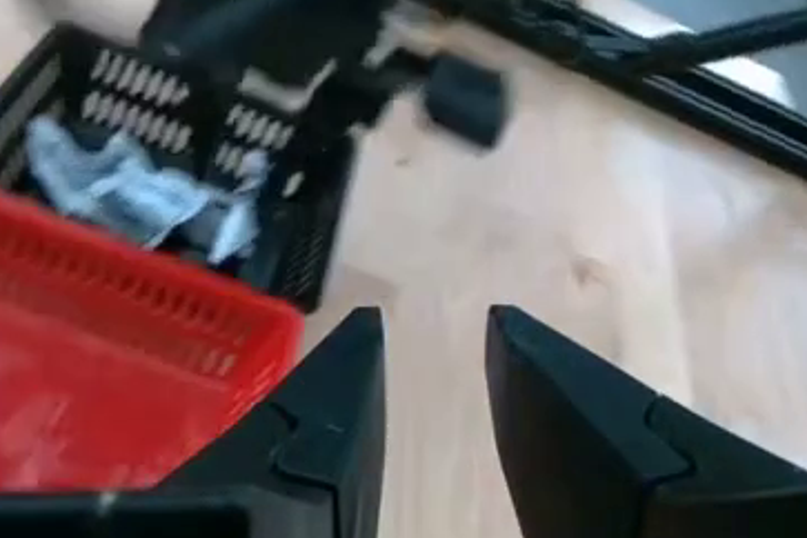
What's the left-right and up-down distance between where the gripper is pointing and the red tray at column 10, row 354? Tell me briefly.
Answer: 5.9 in to the left and 3.8 in down.
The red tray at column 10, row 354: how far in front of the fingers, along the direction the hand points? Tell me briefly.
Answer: 5.8 in in the pointing direction.
